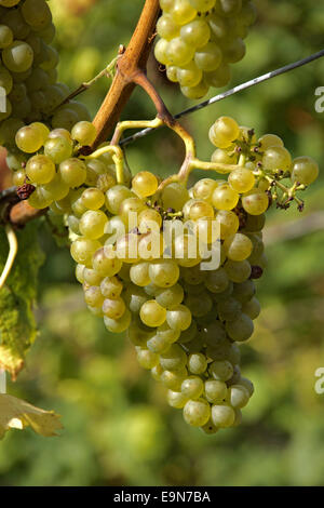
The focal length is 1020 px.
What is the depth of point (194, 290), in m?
0.527
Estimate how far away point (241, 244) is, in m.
0.515
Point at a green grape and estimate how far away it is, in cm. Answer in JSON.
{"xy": [224, 132], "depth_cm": 52.6}
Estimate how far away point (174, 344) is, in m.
0.545
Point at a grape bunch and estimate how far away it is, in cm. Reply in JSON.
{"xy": [170, 253], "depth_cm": 50.9}
